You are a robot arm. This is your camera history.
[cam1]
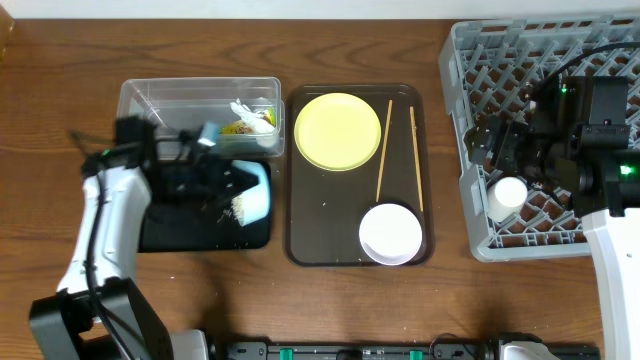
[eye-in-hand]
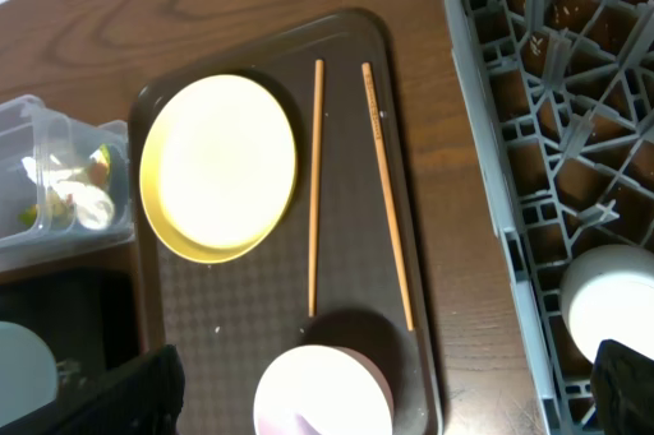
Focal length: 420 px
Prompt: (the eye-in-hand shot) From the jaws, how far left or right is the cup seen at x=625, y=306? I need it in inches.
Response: Right 5.0 in.

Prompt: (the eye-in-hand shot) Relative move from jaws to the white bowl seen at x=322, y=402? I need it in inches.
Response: Left 2.0 in, then down 8.8 in, then forward 7.8 in.

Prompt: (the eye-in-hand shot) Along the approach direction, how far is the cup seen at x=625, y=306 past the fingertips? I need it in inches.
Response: Approximately 4.3 in.

